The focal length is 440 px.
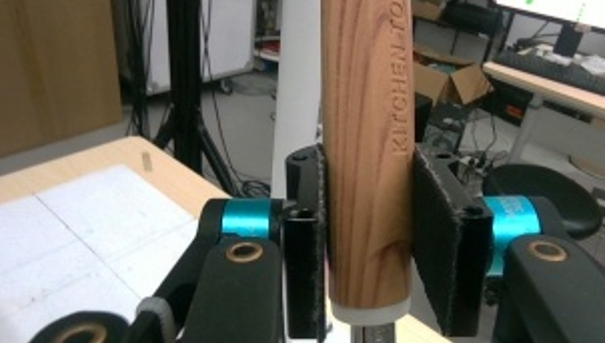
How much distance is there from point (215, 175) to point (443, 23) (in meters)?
2.126

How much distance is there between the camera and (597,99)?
4.217 ft

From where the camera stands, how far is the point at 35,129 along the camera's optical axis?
1.794 metres

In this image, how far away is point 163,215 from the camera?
61.8 cm

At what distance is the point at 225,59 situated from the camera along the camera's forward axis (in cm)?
261.7

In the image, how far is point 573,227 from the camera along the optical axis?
105.1cm

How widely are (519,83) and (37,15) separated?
1732 millimetres

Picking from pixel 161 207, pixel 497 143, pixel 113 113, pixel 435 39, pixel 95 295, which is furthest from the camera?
pixel 435 39

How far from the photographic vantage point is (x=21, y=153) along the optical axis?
1799 mm

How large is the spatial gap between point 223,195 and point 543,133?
163.3 centimetres

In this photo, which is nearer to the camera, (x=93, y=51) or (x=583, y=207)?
(x=583, y=207)

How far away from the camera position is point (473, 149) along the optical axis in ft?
7.406

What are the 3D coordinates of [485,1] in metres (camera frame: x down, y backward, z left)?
(-1.186, -2.949, -1.277)

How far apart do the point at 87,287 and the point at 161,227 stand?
0.123 metres

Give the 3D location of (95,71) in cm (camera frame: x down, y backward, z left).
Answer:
(-42.9, -189.1, 88.4)

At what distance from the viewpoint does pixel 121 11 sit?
1979 mm

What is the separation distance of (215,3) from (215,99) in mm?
524

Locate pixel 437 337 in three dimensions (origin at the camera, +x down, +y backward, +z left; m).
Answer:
(0.187, -0.486, -0.153)

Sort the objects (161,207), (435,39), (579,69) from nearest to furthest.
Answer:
1. (161,207)
2. (579,69)
3. (435,39)

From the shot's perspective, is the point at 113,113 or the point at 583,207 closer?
the point at 583,207

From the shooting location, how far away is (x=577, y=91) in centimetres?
133.8

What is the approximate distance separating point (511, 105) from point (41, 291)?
9.083 ft

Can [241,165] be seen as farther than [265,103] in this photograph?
No
